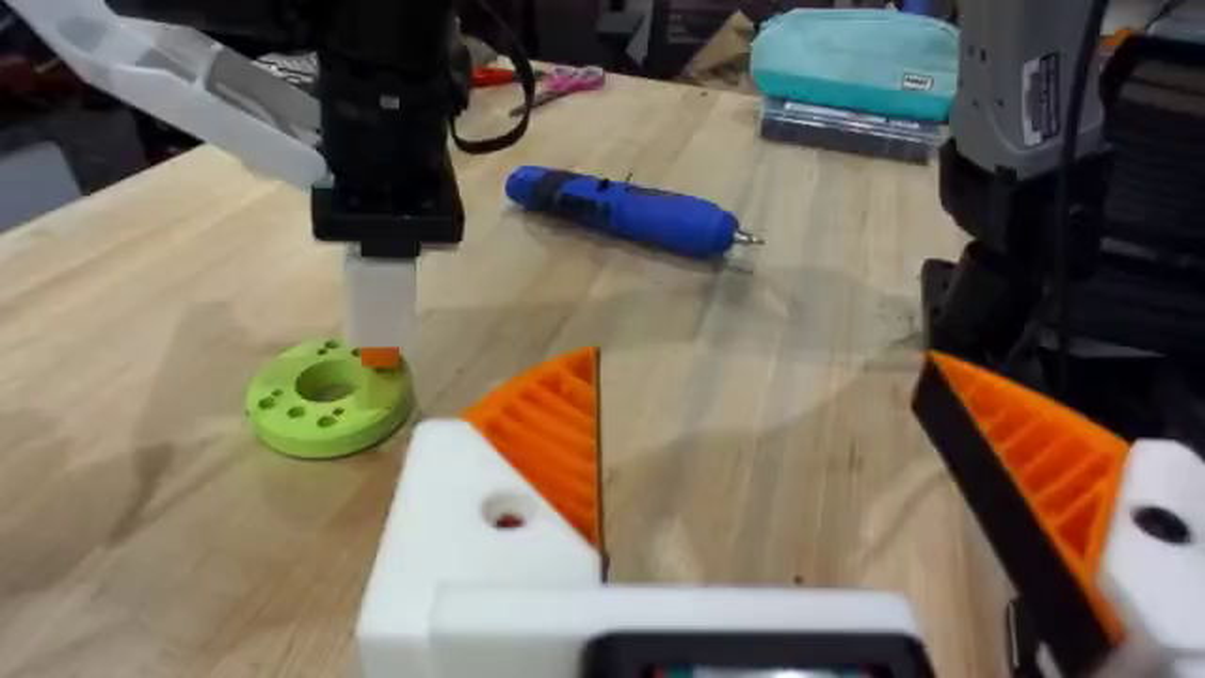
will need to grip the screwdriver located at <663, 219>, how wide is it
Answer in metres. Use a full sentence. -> In reality, the screwdriver located at <663, 219> is 0.043 m wide.
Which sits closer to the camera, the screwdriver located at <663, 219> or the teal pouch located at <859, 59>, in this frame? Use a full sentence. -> Of the screwdriver located at <663, 219> and the teal pouch located at <859, 59>, the lower depth value goes to the screwdriver.
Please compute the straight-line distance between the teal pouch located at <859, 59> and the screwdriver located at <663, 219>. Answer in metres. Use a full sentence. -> The straight-line distance between the teal pouch located at <859, 59> and the screwdriver located at <663, 219> is 0.363 m.
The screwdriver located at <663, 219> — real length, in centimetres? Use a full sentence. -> Tip to tip, the screwdriver located at <663, 219> measures about 22.8 cm.
